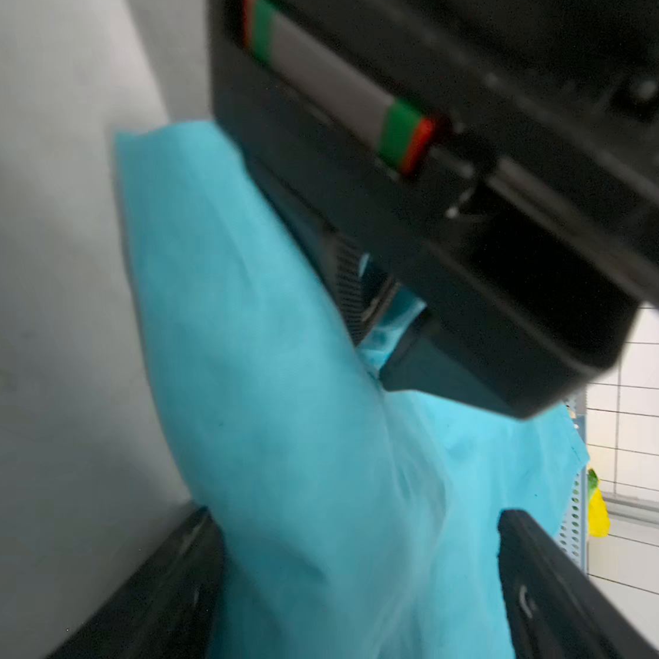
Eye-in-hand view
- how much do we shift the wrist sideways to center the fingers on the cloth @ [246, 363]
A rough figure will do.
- left: 1 inch
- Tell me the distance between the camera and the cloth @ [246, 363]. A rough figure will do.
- about 3 inches
